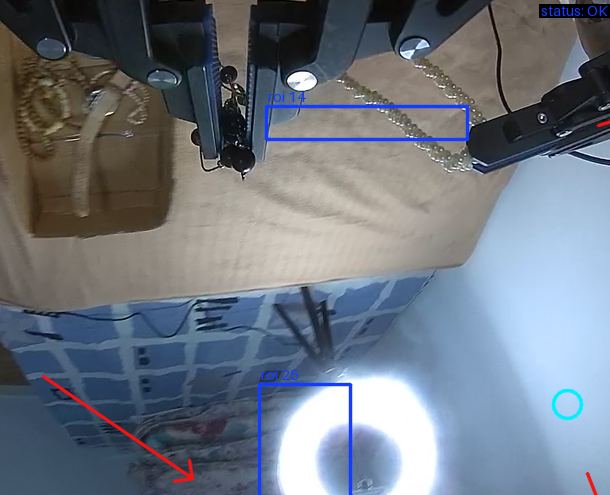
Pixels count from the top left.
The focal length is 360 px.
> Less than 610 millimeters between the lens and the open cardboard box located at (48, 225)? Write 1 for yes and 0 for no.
1
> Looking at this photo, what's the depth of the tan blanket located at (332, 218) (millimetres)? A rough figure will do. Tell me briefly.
574 millimeters, roughly.
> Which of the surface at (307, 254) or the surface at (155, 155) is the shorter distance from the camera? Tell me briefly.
The surface at (155, 155), it seems.
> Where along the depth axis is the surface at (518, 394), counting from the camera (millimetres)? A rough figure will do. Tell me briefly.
663 millimeters, roughly.
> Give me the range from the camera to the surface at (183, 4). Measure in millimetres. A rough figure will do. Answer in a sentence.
The depth is 64 millimeters.
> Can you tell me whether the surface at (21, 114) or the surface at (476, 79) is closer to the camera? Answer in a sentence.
It looks like the surface at (21, 114) is nearer.
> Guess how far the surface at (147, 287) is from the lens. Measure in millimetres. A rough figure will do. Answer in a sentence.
I'd estimate 532 millimeters.
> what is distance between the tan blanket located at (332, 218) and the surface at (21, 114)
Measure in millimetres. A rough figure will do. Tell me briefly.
Estimated: 456 millimeters.
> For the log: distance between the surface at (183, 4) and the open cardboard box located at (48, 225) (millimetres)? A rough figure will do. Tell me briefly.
Just about 378 millimeters.
